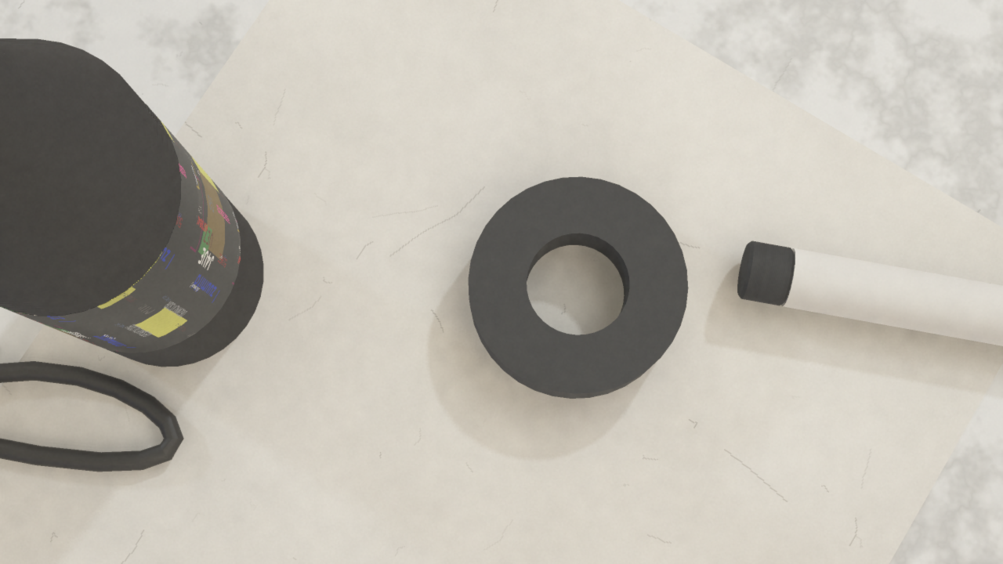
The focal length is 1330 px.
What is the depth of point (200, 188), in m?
0.343
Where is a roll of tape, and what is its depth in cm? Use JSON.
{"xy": [604, 231], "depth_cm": 41.5}
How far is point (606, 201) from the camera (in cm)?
41.6
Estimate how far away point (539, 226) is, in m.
0.415
